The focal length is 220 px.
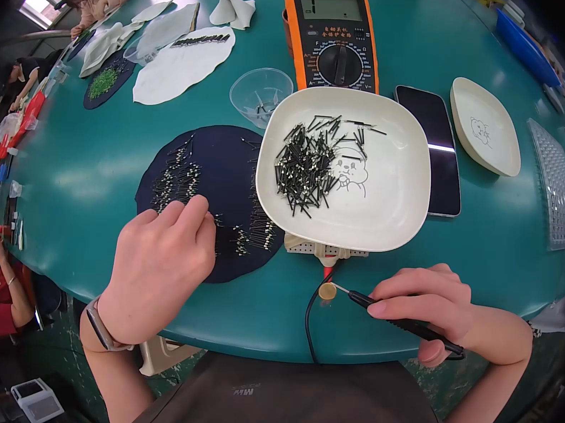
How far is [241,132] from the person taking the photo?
24.5 cm

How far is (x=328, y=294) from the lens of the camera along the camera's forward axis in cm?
17.0

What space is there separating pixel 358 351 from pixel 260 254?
15.4cm

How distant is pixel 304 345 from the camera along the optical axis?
0.684 ft

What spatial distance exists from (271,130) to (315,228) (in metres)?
0.094

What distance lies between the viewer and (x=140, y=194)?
0.812 feet

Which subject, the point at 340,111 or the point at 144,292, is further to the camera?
the point at 340,111

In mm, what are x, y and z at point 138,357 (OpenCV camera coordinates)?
(-406, 410, 422)

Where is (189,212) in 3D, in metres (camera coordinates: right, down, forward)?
(-0.074, 0.000, 0.166)

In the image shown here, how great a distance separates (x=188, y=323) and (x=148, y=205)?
156mm

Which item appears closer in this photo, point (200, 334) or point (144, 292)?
point (144, 292)

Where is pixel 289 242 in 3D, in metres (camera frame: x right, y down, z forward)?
(0.006, 0.028, 0.199)

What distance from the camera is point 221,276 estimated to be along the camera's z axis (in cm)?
22.2

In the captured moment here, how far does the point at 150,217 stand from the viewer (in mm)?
152

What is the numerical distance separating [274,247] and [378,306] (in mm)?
123

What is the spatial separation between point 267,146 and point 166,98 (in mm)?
213

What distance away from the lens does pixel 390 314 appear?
0.119 m

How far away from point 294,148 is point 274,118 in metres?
0.033

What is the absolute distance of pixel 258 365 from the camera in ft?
0.835

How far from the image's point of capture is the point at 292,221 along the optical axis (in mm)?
188
